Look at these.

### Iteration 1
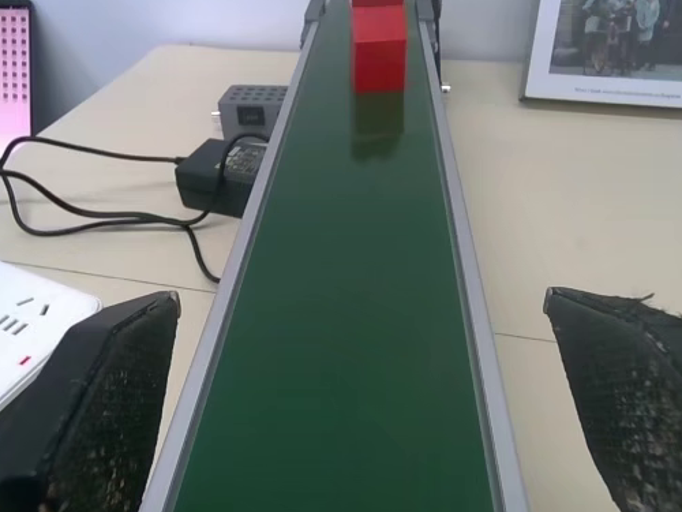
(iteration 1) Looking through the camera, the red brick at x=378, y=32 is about 33 cm away.

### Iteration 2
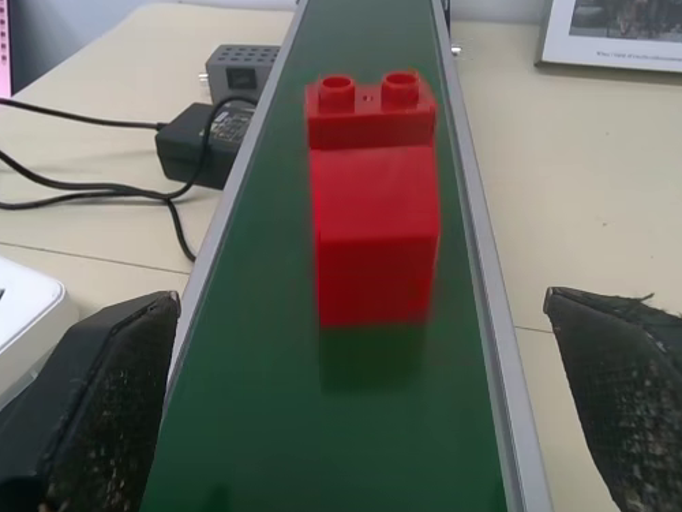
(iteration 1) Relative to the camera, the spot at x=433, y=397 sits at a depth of 16 cm.
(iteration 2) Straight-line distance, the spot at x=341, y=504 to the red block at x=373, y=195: 7 cm.
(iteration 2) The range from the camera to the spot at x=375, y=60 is 29 cm.
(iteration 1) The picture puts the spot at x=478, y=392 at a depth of 16 cm.
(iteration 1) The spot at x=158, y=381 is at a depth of 9 cm.
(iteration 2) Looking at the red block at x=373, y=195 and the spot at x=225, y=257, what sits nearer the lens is the red block at x=373, y=195.
